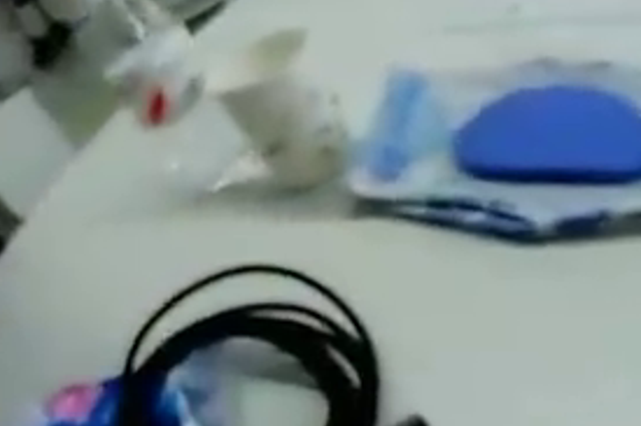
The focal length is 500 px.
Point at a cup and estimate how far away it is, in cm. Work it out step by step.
Pixel: (290, 117)
Edges: (244, 131), (325, 96)
Span in pixels = √((325 − 244)² + (131 − 96)²) = 88 px
Actual span ≈ 4.8 cm
Depth = focal length × actual span ÷ span in pixels = 500 × 4.8 ÷ 88 = 27.3 cm
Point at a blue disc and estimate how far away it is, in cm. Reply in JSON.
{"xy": [553, 133], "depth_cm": 21.6}
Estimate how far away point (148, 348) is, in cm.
26.7
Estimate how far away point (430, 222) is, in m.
0.234
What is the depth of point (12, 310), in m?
0.383
